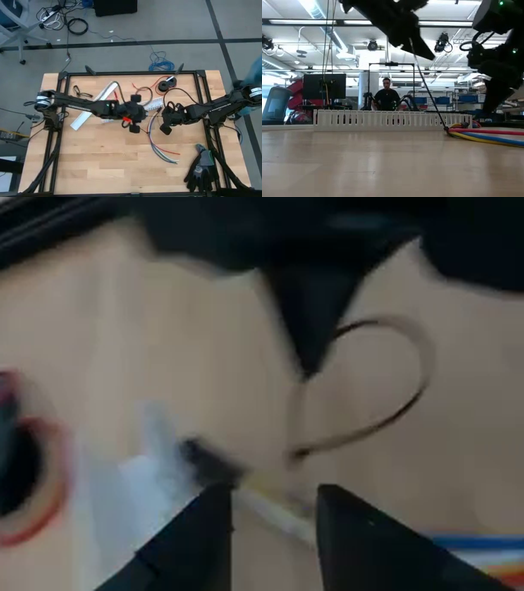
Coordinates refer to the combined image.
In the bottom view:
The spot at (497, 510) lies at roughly 24.5 centimeters from the camera.
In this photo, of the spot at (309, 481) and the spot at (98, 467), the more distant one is the spot at (98, 467).
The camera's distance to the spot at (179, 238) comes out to 17.2 centimeters.
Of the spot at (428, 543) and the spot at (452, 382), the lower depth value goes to the spot at (428, 543).
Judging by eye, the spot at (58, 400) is 38.4 centimeters from the camera.
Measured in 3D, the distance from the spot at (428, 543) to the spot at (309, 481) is 20.6 centimeters.
